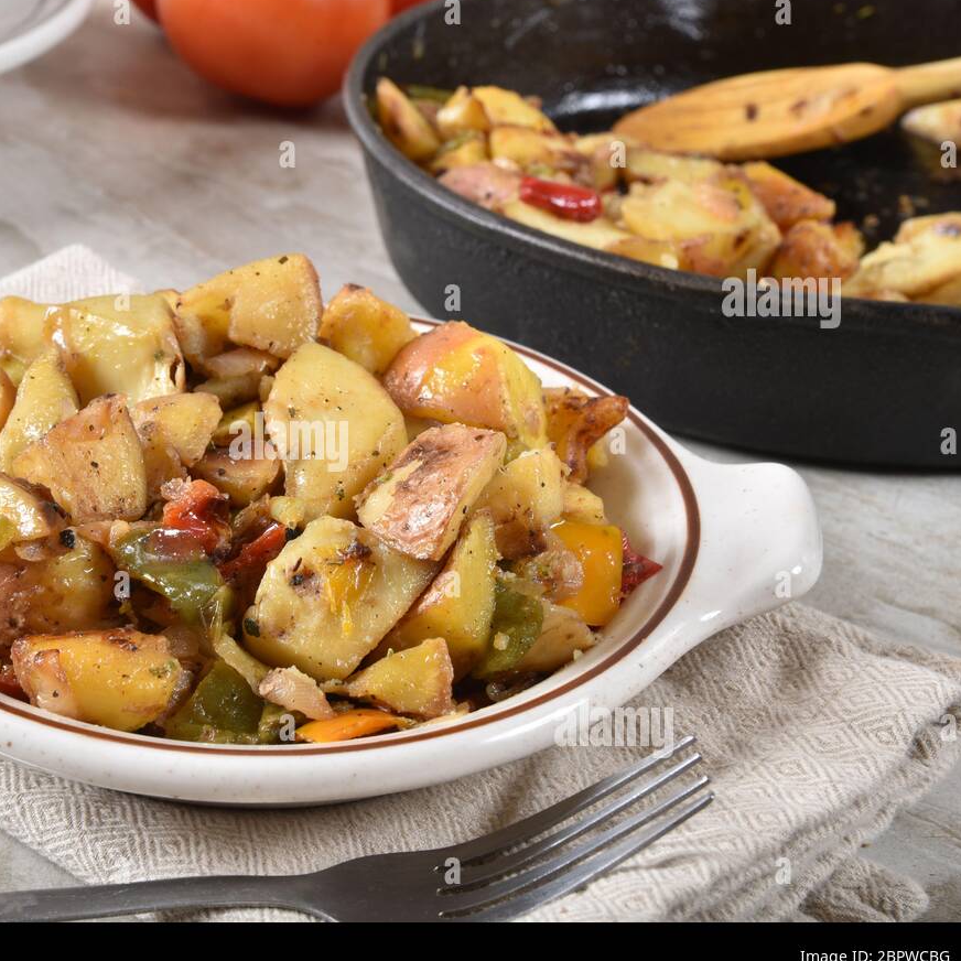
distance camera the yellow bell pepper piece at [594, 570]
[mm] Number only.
452
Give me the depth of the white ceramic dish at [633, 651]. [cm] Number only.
43.2
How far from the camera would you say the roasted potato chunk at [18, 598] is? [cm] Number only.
43.2
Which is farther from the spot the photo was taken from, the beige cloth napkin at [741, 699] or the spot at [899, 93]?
spot at [899, 93]
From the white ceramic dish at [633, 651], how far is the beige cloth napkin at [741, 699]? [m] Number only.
0.053
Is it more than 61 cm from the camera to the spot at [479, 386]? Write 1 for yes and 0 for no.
0
